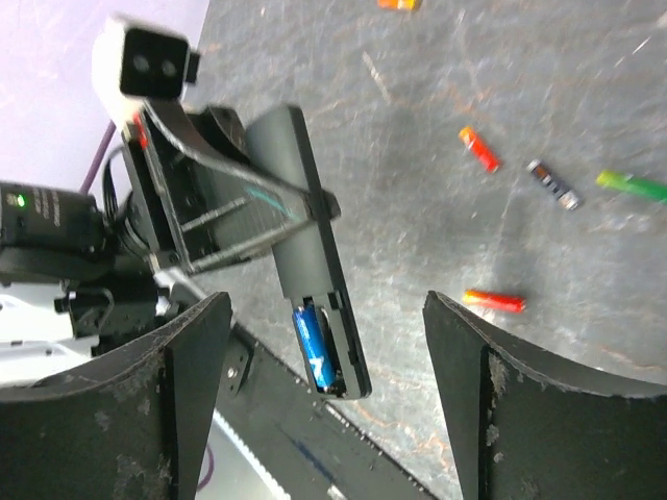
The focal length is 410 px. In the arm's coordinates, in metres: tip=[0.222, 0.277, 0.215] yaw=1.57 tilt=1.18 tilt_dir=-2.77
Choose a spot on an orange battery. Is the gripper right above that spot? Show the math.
Orange battery: pixel (469, 135)
Where the gripper would land: (501, 305)
Offset right in the image: about -0.014 m
Offset up in the image: about 0.132 m
Image right, in the arm's axes = (cos(yaw), sin(yaw)) = (cos(1.57), sin(1.57)) = (0.001, 1.000)
Image up, in the arm's axes = (-sin(yaw), cos(yaw)) = (-1.000, 0.001)
Move = offset right * image right + offset up * image up = -0.014 * (0.001, 1.000) + 0.132 * (-1.000, 0.001) = (-0.132, -0.014) m
Target = tip + move = (0.222, 0.277) + (-0.132, -0.014) = (0.090, 0.263) m
Length of the move = sqrt((-0.132)^2 + (-0.014)^2) = 0.133 m
Lined up (within 0.02 m)? 0.133 >= 0.02, so no
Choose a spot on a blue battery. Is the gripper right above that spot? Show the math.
Blue battery: pixel (306, 322)
Where the gripper would land: (501, 305)
Offset right in the image: about -0.045 m
Offset up in the image: about -0.009 m
Image right, in the arm's axes = (cos(yaw), sin(yaw)) = (cos(1.57), sin(1.57)) = (0.001, 1.000)
Image up, in the arm's axes = (-sin(yaw), cos(yaw)) = (-1.000, 0.001)
Move = offset right * image right + offset up * image up = -0.045 * (0.001, 1.000) + (-0.009) * (-1.000, 0.001) = (0.009, -0.045) m
Target = tip + move = (0.222, 0.277) + (0.009, -0.045) = (0.231, 0.232) m
Length of the move = sqrt(0.009^2 + (-0.045)^2) = 0.046 m
Lined up (within 0.02 m)? 0.046 >= 0.02, so no
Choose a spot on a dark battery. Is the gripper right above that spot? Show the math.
Dark battery: pixel (568, 198)
Where the gripper would land: (501, 305)
Offset right in the image: about 0.049 m
Offset up in the image: about 0.070 m
Image right, in the arm's axes = (cos(yaw), sin(yaw)) = (cos(1.57), sin(1.57)) = (0.001, 1.000)
Image up, in the arm's axes = (-sin(yaw), cos(yaw)) = (-1.000, 0.001)
Move = offset right * image right + offset up * image up = 0.049 * (0.001, 1.000) + 0.070 * (-1.000, 0.001) = (-0.070, 0.049) m
Target = tip + move = (0.222, 0.277) + (-0.070, 0.049) = (0.152, 0.326) m
Length of the move = sqrt((-0.070)^2 + 0.049^2) = 0.085 m
Lined up (within 0.02 m)? 0.085 >= 0.02, so no
